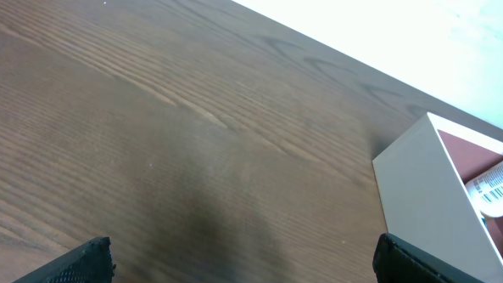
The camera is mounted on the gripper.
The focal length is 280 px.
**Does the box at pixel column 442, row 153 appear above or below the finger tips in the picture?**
above

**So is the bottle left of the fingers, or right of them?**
right

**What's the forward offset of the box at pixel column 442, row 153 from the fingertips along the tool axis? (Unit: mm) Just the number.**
162

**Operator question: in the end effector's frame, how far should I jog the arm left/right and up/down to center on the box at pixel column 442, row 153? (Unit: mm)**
194 to the right; 41 down

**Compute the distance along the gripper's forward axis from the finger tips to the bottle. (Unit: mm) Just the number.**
198

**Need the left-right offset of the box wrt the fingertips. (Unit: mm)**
194 to the right

